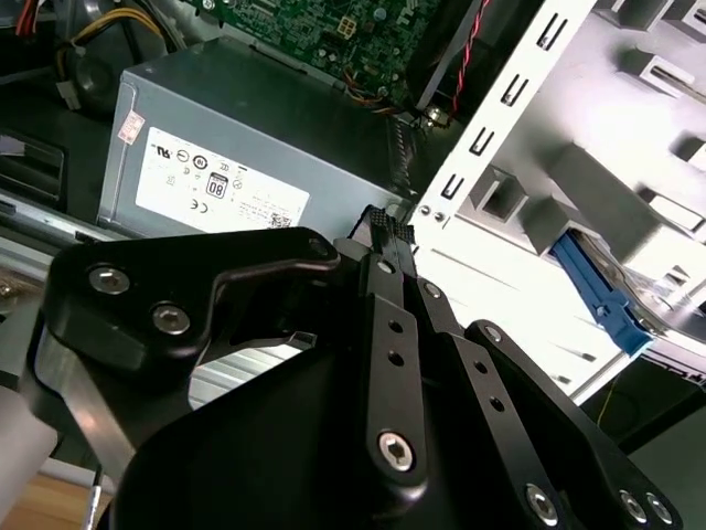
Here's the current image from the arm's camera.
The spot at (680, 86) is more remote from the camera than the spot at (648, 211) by 2 inches.
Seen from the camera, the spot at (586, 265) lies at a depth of 12 inches.
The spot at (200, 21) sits 12 inches from the camera.
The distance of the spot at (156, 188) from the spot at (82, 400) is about 6 inches.
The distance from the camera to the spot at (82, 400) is 3 inches.
